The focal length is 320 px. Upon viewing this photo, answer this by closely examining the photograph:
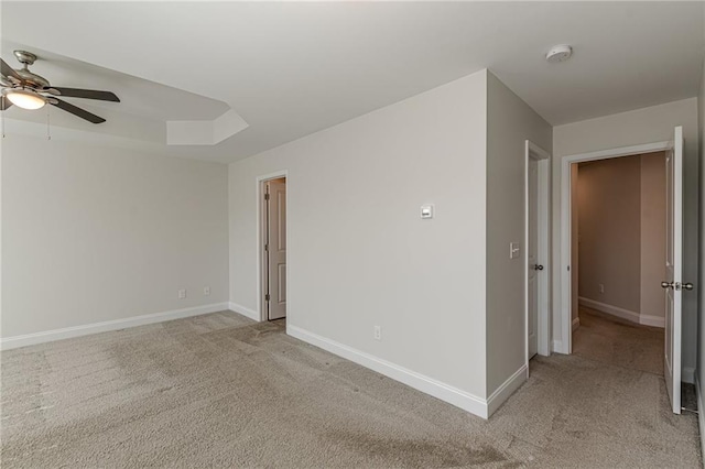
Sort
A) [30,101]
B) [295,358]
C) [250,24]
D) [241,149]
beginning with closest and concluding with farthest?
[250,24]
[30,101]
[295,358]
[241,149]

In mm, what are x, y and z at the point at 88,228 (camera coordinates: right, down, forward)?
(-3325, -76, 4090)

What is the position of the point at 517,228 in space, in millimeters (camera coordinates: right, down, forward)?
(1371, -50, 2701)

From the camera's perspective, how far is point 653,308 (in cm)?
436

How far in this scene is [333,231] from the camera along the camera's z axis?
11.3ft

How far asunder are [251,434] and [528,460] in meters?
1.66

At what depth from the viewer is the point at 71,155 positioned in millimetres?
3947

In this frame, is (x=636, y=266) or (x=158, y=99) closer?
(x=158, y=99)

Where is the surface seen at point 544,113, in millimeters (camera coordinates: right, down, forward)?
(1814, -1138, 3062)

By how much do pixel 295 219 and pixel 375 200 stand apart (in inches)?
51.5

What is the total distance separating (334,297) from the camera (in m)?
3.44

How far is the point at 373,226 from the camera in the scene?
3006mm

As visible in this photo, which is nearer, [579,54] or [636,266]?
[579,54]

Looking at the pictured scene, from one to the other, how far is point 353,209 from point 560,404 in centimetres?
230

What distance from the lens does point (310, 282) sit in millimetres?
3746

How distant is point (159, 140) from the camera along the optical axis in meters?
4.04

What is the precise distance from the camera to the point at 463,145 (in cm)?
235

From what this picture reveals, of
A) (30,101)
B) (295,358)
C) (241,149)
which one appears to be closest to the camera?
(30,101)

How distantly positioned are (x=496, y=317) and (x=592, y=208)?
419 centimetres

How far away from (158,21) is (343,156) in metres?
1.88

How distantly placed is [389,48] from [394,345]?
2286 millimetres

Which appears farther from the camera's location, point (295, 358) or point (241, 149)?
point (241, 149)

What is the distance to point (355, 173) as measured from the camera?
3.18 m
